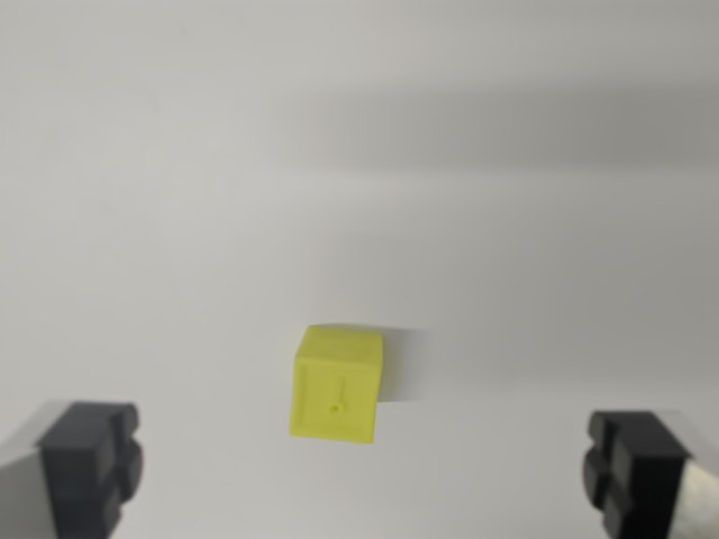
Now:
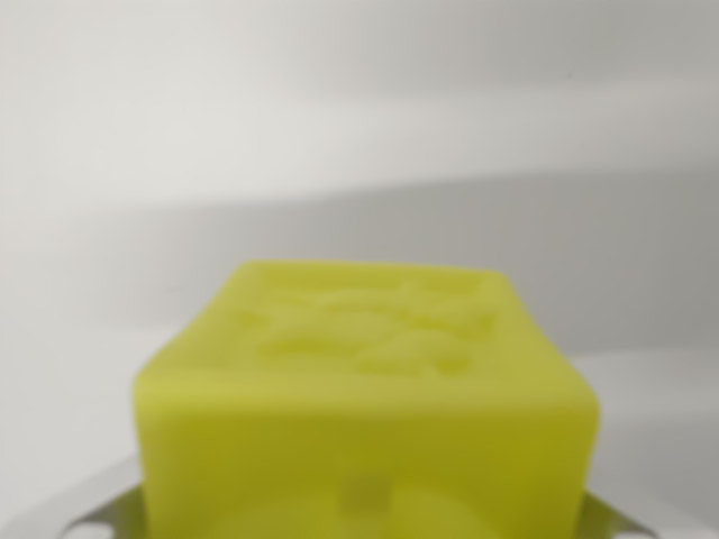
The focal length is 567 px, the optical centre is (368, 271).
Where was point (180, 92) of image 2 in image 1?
[266, 278]
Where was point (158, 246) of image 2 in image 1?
[250, 339]
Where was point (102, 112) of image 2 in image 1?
[232, 284]
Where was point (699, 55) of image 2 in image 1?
[481, 277]
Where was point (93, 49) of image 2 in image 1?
[231, 260]
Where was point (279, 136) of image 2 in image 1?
[306, 297]
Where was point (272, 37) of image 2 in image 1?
[306, 259]
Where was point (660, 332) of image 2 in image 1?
[471, 389]
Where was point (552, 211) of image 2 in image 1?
[422, 334]
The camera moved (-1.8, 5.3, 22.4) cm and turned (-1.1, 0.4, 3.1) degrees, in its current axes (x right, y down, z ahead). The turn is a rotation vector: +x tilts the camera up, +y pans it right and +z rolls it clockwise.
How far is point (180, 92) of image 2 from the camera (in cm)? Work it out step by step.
Match in image 1: (266, 278)
Lens distortion: small
Corrected for the turn = (266, 278) rotated by (1.1, -0.4, -3.1) degrees = (262, 273)
Parallax in y = 273 - 92 = 181 px
Pixels from centre = 273 - 271 = 2 px
Depth = (focal length × move down - pixels from centre × move ahead) / parallax = (567 × 5.3 - 2 × 22.4) / 181 = (3005.1 - 44.8) / 181 = 2960.3 / 181 = 16.4 cm
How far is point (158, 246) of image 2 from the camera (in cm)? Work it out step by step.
Match in image 1: (250, 339)
Lens distortion: small
Corrected for the turn = (250, 339) rotated by (1.1, -0.4, -3.1) degrees = (250, 334)
Parallax in x = 250 - 158 = 92 px
Pixels from centre = 250 - 368 = -118 px
Depth = (focal length × move right - pixels from centre × move ahead) / parallax = (567 × (-1.8) - (-118) × 22.4) / 92 = (-1020.6 - (-2643.2)) / 92 = 1622.6 / 92 = 17.6 cm
